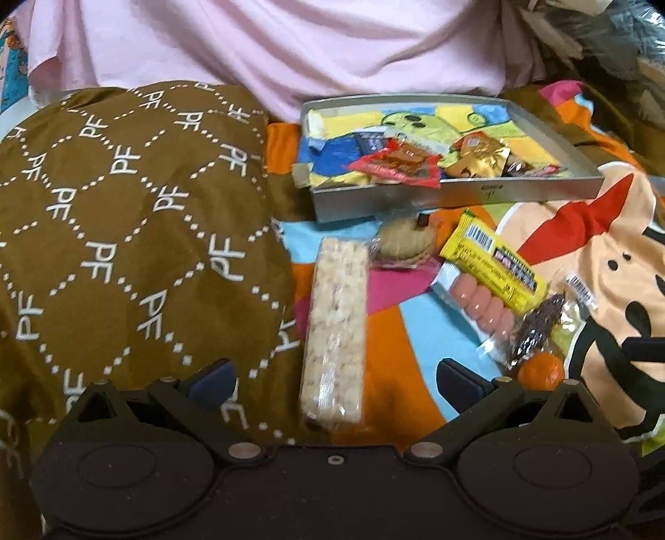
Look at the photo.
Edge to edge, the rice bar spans 3.3cm.
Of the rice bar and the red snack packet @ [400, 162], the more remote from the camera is the red snack packet.
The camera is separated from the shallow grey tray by 25.8cm.
